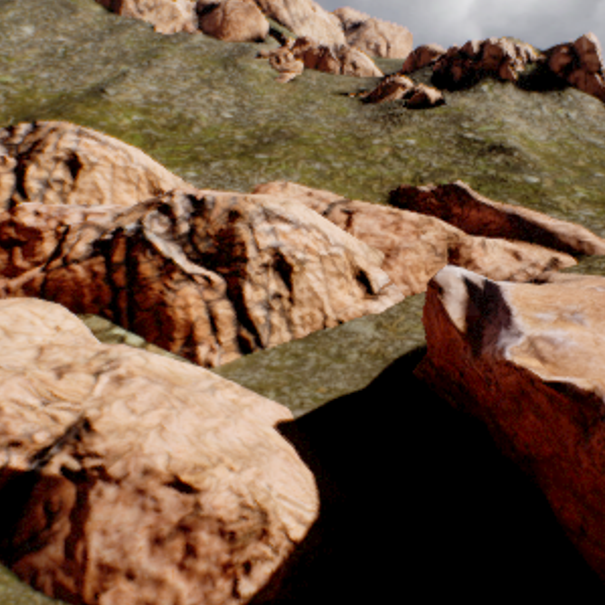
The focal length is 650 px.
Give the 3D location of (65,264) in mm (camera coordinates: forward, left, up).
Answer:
(31433, 10206, 1817)

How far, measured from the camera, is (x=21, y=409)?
20671 millimetres

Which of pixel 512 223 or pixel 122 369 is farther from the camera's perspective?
pixel 512 223

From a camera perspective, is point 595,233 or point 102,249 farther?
point 595,233

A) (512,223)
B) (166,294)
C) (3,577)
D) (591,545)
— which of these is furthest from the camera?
(512,223)

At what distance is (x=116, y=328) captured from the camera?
1172 inches

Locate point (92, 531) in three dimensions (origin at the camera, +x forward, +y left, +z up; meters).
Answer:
(18.94, 5.38, -6.06)

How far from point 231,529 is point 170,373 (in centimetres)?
753

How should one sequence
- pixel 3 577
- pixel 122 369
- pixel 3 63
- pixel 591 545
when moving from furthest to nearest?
1. pixel 3 63
2. pixel 122 369
3. pixel 3 577
4. pixel 591 545

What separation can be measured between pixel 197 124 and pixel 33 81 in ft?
64.1

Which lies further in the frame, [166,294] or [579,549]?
[166,294]

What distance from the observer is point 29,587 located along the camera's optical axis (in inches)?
745

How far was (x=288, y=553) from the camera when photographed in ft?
57.9

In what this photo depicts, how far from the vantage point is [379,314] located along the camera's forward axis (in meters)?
32.8

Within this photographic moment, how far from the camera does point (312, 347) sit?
30149 mm

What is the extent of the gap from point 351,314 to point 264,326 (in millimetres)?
4776

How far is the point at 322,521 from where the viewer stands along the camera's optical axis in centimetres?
1834

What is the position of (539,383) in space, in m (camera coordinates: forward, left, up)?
(14.64, -5.64, -1.91)

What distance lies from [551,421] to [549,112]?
61.7m

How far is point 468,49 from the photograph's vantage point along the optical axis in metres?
74.8

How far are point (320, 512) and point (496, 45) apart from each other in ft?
224

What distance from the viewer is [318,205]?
134 feet

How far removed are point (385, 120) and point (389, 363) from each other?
45.6 m
